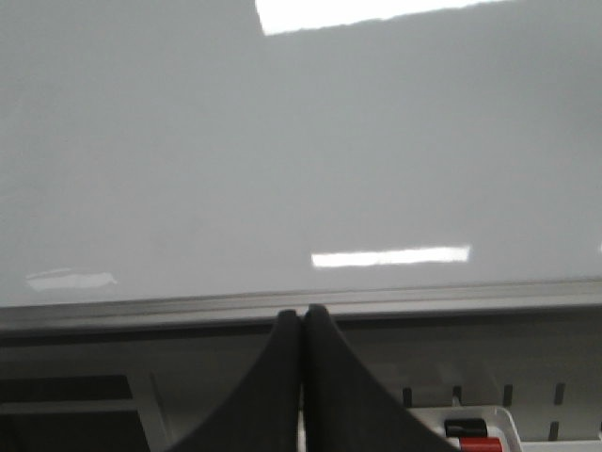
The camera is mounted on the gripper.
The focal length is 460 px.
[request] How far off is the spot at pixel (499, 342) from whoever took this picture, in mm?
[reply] 333 mm.
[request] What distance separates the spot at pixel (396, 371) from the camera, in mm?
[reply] 374 mm.
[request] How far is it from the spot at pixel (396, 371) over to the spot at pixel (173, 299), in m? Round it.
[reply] 0.19 m.
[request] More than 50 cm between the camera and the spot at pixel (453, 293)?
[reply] No.
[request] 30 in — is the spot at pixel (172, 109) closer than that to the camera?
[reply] Yes.
